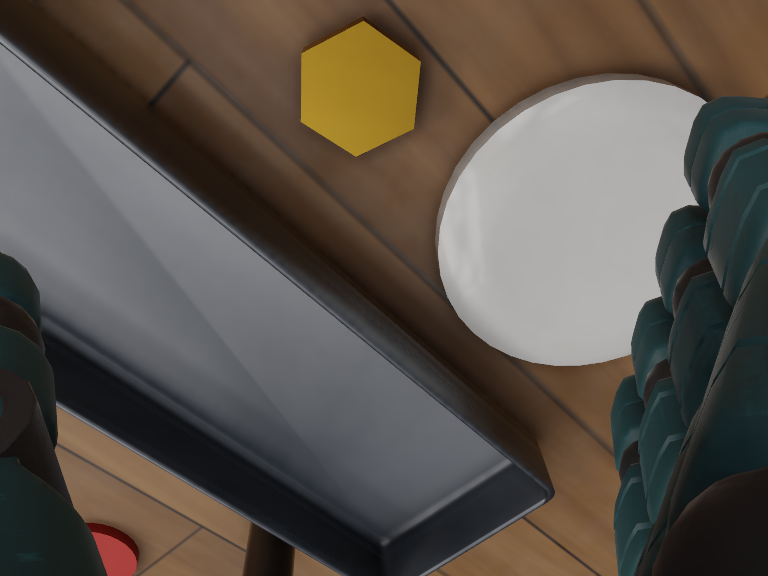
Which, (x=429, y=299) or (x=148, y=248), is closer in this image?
(x=148, y=248)

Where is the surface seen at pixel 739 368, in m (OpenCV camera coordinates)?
(0.035, 0.008, 0.063)

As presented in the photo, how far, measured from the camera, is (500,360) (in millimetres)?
425

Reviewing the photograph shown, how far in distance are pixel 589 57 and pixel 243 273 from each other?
222mm

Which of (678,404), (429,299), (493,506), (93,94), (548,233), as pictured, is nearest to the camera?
(678,404)

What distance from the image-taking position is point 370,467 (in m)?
0.465

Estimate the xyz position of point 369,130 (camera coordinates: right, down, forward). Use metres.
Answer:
(-0.007, -0.080, 0.326)

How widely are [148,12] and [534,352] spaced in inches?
11.16

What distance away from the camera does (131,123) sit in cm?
29.7

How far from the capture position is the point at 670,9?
316 millimetres

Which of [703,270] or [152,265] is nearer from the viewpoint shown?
[703,270]

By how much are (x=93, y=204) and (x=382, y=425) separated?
0.231m

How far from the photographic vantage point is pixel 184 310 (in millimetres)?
388

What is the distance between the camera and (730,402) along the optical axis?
5.9 centimetres

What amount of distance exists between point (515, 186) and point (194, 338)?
0.702 feet

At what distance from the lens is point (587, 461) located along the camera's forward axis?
47.9 centimetres

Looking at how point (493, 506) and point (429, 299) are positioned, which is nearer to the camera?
point (429, 299)

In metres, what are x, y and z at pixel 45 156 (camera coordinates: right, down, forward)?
(-0.176, -0.069, 0.334)

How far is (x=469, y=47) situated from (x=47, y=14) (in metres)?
0.203

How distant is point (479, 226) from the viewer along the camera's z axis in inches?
13.81

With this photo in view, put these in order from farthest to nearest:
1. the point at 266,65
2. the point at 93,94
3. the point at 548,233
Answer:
the point at 548,233
the point at 266,65
the point at 93,94

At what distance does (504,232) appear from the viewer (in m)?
0.354

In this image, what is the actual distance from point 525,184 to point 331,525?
0.959 feet
